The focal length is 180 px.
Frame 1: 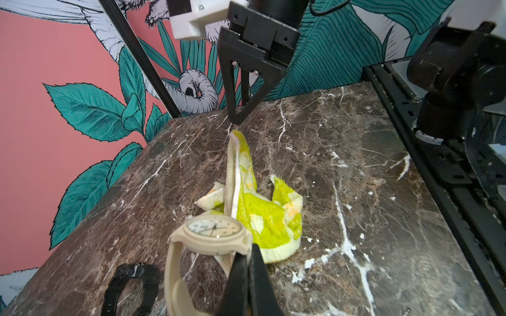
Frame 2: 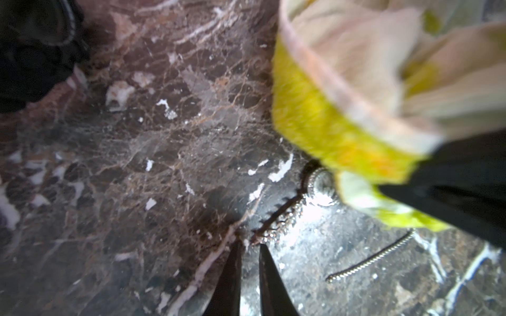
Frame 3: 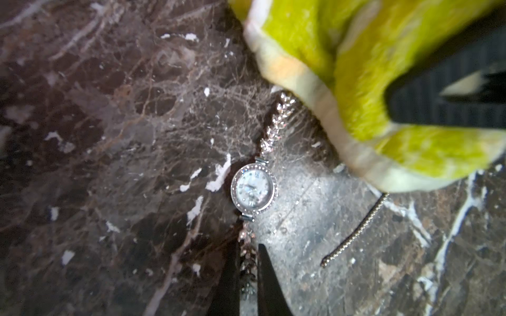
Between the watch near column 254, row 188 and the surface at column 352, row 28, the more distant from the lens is the watch near column 254, row 188.
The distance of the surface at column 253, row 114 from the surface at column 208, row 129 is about 27 mm.
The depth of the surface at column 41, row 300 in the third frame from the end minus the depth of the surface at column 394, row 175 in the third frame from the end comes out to 45 mm.
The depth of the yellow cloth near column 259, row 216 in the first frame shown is 242 mm.
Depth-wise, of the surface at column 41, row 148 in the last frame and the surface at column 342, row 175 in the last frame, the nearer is the surface at column 41, row 148 in the last frame.
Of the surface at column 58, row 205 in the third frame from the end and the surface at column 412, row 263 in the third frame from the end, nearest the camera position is the surface at column 412, row 263 in the third frame from the end.
